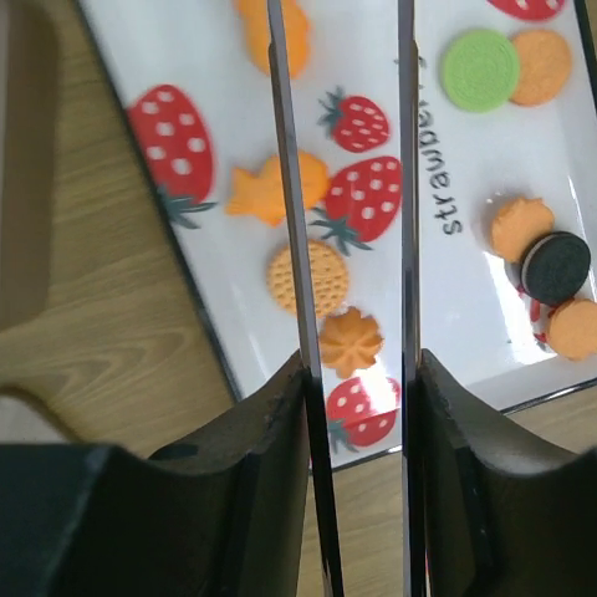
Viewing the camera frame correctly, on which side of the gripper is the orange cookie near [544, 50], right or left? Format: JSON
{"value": "right"}
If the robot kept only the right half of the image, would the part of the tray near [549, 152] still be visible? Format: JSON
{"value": "yes"}
